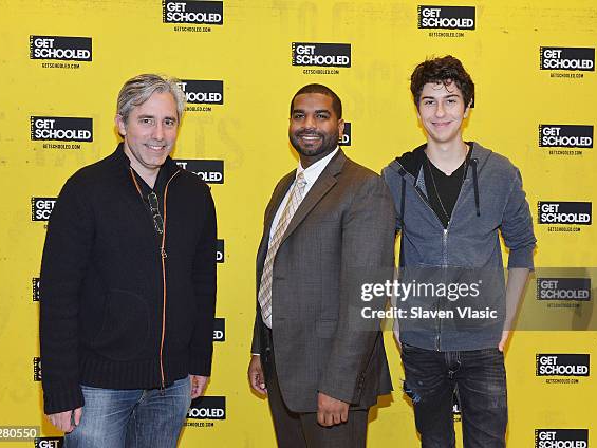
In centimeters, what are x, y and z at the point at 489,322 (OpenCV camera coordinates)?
(64, 33, 229)

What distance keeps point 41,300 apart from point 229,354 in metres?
1.49

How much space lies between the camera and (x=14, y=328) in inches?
127

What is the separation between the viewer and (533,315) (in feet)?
11.2

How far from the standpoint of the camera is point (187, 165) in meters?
3.28

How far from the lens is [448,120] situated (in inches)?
89.4

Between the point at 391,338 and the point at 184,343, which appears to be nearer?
the point at 184,343

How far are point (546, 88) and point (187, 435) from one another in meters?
2.47

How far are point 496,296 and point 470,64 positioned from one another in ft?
4.69

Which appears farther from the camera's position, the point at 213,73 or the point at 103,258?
the point at 213,73

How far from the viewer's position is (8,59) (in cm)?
318

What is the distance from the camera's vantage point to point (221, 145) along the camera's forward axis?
3.28 metres

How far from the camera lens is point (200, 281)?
7.61 feet

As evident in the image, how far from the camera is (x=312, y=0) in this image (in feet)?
10.8

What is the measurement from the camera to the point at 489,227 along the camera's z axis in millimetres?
2267

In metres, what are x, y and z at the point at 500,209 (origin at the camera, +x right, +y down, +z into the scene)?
(0.68, -0.05, 2.29)

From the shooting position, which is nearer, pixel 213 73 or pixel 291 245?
pixel 291 245

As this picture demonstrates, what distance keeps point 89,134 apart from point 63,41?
45cm

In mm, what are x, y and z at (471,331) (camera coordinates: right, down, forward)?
(567, 351, 2227)

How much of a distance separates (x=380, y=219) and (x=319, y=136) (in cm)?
37

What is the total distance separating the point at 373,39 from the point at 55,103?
1.56m
